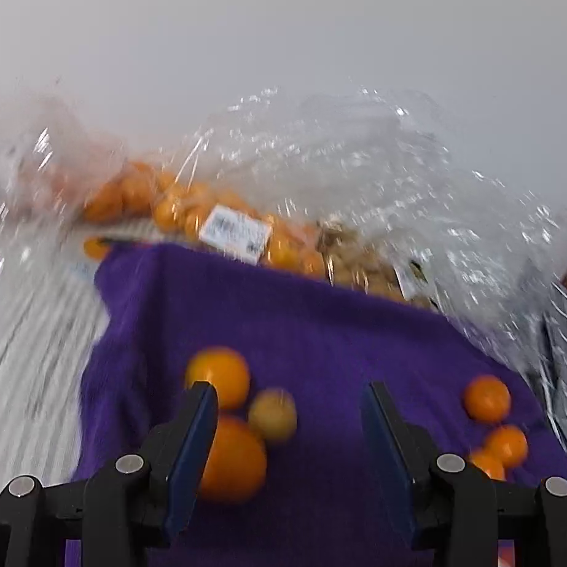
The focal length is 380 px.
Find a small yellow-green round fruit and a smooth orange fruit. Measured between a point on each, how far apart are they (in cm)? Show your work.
Small yellow-green round fruit: pixel (273, 416), depth ≈ 19.0 cm
Smooth orange fruit: pixel (218, 366), depth ≈ 19.3 cm
Difference across the image ≈ 3.8 cm
Depth difference = 19.3 - 19.0 = 0.3 cm
Total distance = √(difference across the image² + depth difference²) = √(3.8² + 0.3²) = 3.8 cm
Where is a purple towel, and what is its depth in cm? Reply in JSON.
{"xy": [317, 529], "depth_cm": 16.4}
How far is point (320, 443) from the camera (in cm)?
21.1
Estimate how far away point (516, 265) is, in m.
0.347
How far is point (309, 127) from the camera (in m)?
0.348
